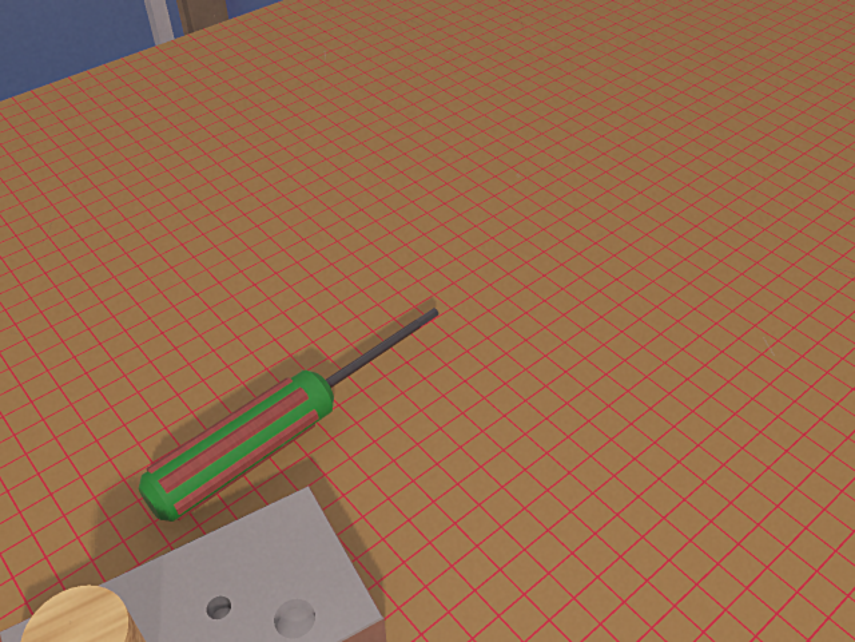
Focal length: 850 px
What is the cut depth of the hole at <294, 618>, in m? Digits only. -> 0.006
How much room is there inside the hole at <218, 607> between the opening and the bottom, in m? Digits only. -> 0.007
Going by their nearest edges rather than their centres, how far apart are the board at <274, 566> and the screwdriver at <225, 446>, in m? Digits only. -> 0.015
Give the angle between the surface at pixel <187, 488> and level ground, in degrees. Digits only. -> 52
